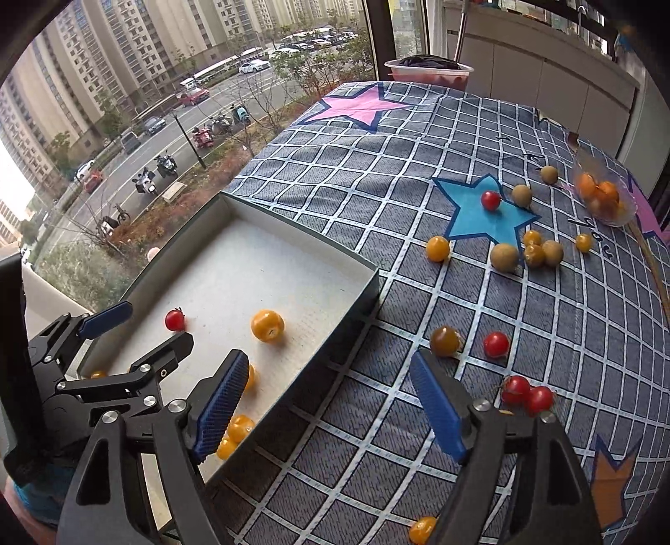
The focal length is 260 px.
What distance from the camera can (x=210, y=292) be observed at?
0.749 feet

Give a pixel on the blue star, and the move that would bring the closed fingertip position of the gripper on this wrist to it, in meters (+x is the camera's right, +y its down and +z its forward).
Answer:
[481, 218], offset (0.154, -0.103, 0.088)

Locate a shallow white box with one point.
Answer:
(360, 289)

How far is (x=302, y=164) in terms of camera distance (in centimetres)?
31.1

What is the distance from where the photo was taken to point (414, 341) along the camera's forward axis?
17.6 cm

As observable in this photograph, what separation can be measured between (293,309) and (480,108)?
1.601 ft

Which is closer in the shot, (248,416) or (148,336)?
(248,416)

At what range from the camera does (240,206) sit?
252 millimetres

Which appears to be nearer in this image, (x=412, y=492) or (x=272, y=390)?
(x=412, y=492)

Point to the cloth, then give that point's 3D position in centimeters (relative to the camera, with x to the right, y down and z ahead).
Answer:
(418, 167), at (10.9, -13.9, 26.8)

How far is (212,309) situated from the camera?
0.715 ft

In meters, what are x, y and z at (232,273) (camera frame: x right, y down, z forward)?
(-0.091, -0.011, 0.235)

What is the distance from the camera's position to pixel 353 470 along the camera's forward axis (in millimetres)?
138

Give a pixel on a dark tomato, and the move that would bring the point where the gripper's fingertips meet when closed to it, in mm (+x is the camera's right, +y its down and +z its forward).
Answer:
[444,340], offset (78, 1, 27)

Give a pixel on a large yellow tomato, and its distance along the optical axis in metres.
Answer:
(267, 325), 0.179 metres

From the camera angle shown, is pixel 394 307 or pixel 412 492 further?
pixel 394 307

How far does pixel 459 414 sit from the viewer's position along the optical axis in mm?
65

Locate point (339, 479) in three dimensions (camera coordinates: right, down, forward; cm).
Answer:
(0.8, 13.1, 13.6)

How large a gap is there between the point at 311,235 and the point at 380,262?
0.06 m

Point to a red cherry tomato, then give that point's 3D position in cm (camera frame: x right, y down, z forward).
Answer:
(174,320), at (-13.9, 3.2, 20.2)

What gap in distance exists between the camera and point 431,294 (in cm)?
19.0

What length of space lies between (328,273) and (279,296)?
4.5cm

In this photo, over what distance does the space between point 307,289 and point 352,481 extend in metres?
0.15
